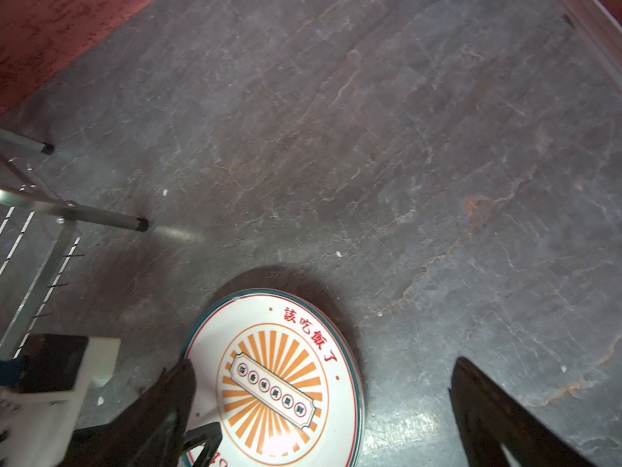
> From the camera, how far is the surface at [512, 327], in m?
0.211 m.
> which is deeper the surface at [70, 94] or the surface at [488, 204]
The surface at [70, 94].
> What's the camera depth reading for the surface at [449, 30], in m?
0.257 m.
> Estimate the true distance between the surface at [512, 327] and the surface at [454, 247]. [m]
0.073 m.
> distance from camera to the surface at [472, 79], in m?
0.245 m.
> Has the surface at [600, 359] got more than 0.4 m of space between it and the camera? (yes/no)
No.
